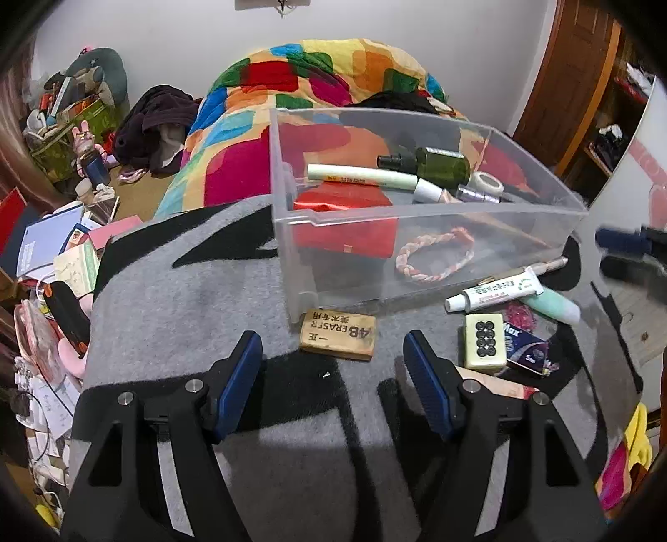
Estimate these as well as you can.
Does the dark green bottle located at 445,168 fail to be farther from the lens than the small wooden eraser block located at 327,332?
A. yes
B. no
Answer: B. no
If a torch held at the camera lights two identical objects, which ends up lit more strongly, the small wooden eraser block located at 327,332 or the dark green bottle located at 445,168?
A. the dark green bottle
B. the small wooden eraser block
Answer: B. the small wooden eraser block
